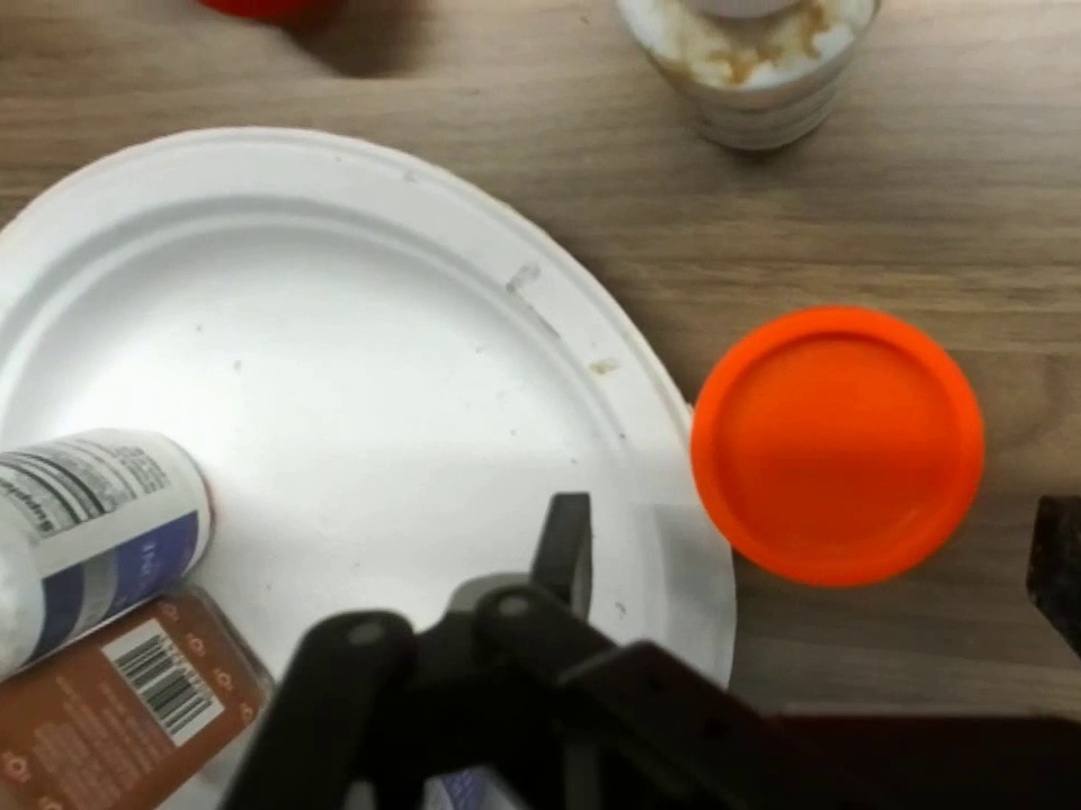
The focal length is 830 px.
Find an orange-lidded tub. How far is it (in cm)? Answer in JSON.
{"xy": [838, 444], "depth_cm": 15.0}
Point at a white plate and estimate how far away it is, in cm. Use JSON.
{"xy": [384, 360], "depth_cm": 20.9}
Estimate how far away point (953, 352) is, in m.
0.19
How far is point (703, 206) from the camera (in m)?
0.20
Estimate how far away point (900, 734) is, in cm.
9.2
